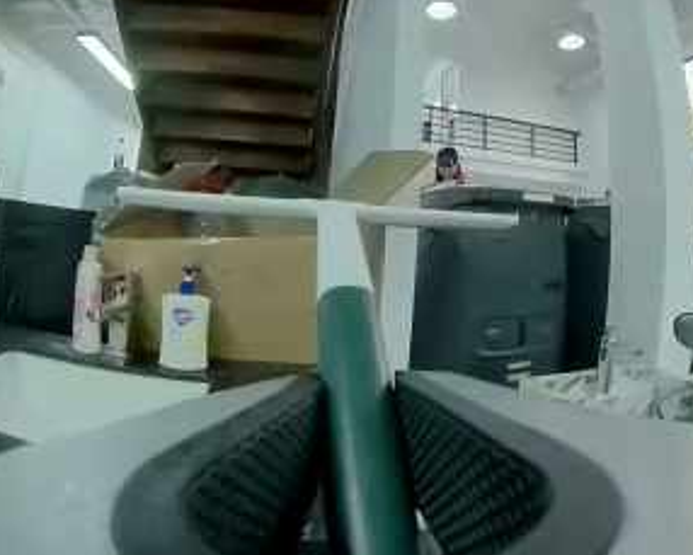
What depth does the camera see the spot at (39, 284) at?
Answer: 1.05m.
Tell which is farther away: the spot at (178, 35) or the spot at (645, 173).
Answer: The spot at (178, 35).
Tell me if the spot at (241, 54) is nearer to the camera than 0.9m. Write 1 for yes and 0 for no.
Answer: 0
